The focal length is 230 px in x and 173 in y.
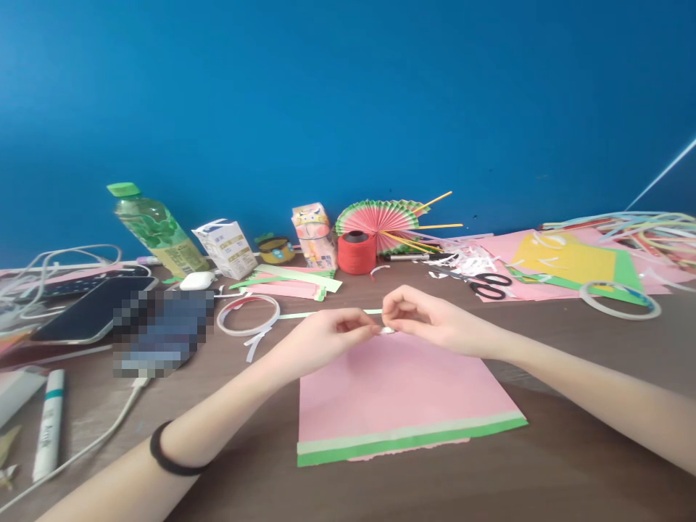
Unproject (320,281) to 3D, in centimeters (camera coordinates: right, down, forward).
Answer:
(-4.6, 4.6, 39.4)

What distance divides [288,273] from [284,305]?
0.078 metres

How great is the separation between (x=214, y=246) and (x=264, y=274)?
0.101 metres

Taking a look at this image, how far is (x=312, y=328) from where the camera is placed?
0.707ft

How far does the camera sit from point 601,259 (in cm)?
41.5

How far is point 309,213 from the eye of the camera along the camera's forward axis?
0.425m

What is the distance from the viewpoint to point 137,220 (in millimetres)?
339

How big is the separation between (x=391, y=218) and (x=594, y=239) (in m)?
0.441

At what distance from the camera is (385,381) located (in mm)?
248

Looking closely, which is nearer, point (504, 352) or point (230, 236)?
point (504, 352)

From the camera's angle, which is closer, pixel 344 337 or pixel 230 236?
pixel 344 337

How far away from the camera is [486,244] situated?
18.97 inches

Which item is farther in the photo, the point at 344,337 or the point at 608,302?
the point at 608,302

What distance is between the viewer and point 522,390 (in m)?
0.235

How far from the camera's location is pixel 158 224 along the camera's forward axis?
1.147 feet

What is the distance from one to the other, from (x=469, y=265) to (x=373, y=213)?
0.219 meters

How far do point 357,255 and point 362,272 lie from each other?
51 mm

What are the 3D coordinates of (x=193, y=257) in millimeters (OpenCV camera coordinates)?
(-277, -8, 420)

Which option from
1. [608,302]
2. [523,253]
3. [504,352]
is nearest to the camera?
[504,352]

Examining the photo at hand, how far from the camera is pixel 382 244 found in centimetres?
44.6

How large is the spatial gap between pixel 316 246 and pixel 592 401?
40.7 centimetres

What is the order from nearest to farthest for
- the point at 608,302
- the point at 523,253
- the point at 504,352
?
the point at 504,352
the point at 608,302
the point at 523,253

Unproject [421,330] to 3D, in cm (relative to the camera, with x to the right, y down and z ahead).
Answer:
(7.1, 9.0, 22.2)
